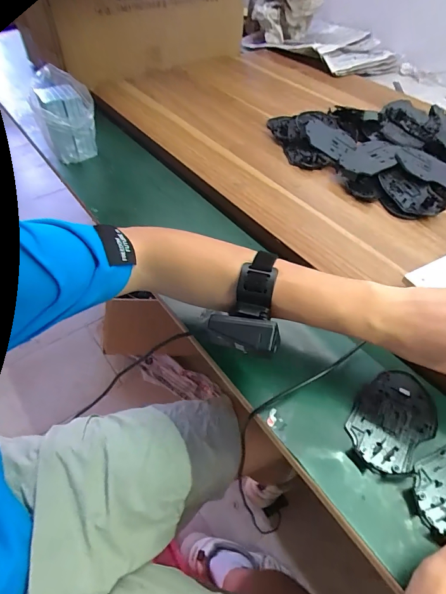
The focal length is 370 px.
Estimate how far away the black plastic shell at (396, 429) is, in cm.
37.7
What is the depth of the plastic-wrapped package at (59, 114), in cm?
68.1
